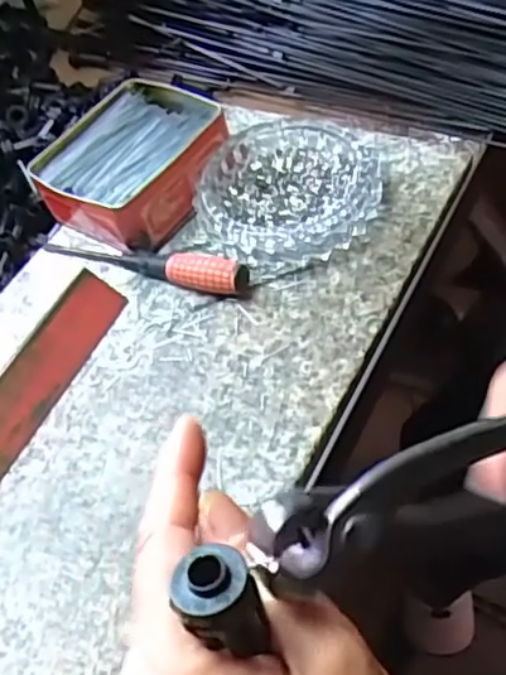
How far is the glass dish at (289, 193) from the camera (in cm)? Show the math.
Edges: (195, 193), (382, 193)
Real size across the line of sight: about 12.8 cm
Apparent size = 382 - 195 = 187 px
Focal length: about 740 px
Distance = focal length * real size / apparent size = 740 * 12.8 / 187 = 50.7 cm
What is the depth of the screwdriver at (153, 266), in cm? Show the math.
Edges: (46, 251), (250, 281)
Real size across the line of sight: about 13.9 cm
Apparent size = sqrt((250 - 46)^2 + (281 - 251)^2) = 206 px
Distance = focal length * real size / apparent size = 740 * 13.9 / 206 = 49.9 cm
